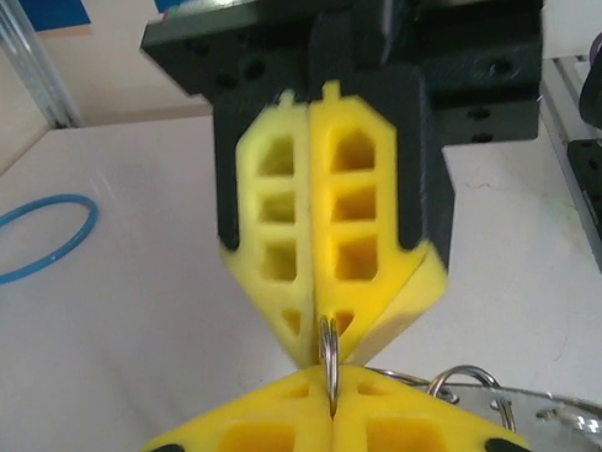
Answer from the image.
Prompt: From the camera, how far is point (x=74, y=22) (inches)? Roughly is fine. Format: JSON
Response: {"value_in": 28}

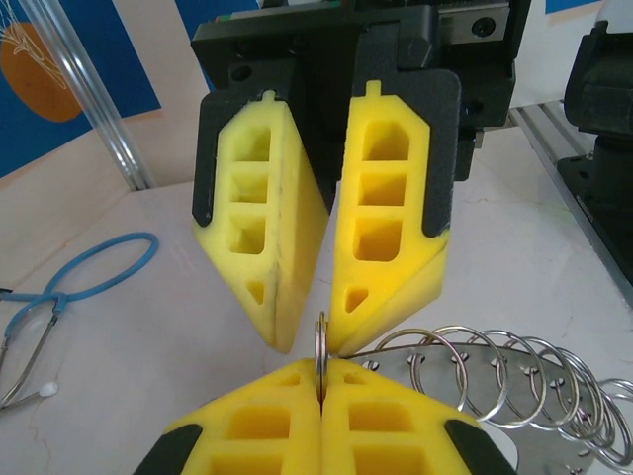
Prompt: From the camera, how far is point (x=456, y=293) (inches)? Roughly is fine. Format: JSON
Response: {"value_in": 13}

